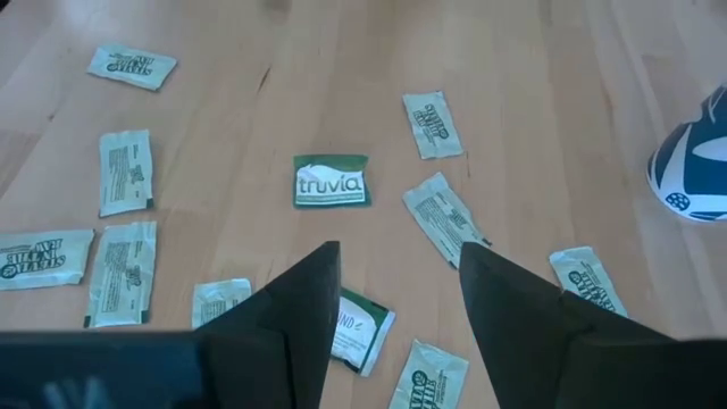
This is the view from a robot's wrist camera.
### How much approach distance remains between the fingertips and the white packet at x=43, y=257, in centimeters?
9.6 cm.

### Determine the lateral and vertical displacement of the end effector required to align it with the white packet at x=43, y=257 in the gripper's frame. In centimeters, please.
20.0 cm left, then 5.1 cm down.

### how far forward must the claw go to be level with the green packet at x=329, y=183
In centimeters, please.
14.5 cm.

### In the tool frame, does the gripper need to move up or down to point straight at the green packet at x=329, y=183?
Down.

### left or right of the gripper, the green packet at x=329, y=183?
Left.

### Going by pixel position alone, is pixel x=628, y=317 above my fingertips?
No.

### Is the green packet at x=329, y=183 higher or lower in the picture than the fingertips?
Higher.

